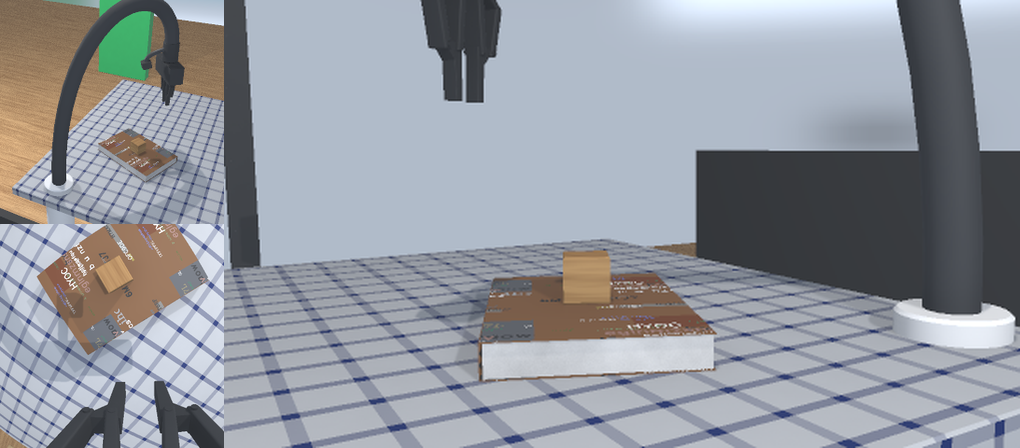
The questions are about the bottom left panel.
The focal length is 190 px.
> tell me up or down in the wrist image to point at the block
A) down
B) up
B
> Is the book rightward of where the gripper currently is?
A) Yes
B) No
A
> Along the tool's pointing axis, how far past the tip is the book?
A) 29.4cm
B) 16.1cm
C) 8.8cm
B
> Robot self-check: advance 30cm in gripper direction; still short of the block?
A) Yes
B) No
B
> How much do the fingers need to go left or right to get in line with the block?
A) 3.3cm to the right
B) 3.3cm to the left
B
